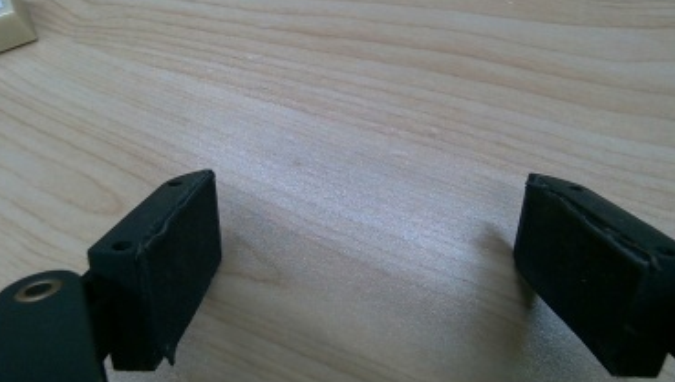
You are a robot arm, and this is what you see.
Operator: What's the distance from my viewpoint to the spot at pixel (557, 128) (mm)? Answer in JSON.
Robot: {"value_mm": 121}
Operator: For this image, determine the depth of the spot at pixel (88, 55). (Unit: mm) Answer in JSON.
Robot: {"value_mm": 133}
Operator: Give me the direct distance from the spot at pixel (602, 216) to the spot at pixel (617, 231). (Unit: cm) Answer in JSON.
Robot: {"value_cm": 0.4}
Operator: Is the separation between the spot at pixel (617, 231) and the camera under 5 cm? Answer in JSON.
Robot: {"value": false}
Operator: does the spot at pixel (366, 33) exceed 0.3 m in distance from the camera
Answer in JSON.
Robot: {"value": false}
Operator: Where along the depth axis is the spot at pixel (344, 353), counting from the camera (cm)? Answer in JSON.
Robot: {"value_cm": 9.3}
